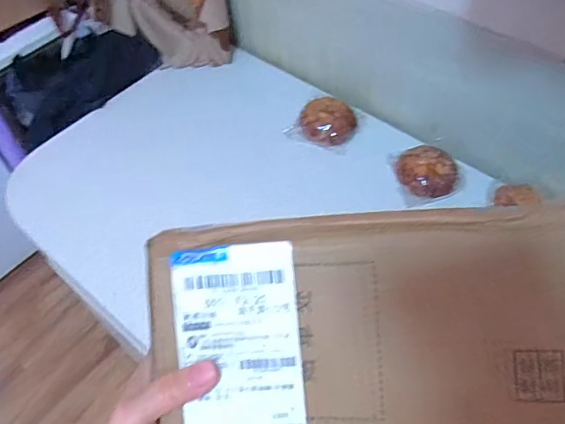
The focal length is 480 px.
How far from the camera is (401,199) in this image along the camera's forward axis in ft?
2.655

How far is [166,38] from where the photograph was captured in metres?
1.147

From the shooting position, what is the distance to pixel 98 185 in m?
0.929

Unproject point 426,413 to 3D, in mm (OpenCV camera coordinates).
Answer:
(84, 118, 281)

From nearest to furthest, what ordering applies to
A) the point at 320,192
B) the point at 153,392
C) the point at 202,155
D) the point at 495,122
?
the point at 153,392, the point at 495,122, the point at 320,192, the point at 202,155

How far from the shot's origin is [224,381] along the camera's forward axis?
0.301 meters

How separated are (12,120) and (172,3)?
1.398 ft

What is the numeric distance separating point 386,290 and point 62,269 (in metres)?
0.707

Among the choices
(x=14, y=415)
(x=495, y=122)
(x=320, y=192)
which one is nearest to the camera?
(x=495, y=122)

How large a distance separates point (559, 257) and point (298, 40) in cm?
80.9

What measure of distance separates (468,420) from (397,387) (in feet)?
0.140

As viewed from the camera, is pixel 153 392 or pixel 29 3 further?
pixel 29 3

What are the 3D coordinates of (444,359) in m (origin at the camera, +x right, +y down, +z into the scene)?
(0.094, 0.086, 0.280)

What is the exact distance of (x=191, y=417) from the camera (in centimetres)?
30.2

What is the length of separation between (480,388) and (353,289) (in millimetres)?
91

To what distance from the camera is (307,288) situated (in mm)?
296

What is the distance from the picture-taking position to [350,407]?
0.290m

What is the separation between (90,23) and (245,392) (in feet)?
3.228

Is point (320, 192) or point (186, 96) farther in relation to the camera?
point (186, 96)

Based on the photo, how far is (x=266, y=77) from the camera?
3.421 ft

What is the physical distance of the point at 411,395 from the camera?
11.15 inches

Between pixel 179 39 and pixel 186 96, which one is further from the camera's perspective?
pixel 179 39

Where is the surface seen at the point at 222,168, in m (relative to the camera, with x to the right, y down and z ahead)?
(-0.120, -0.086, 0.964)
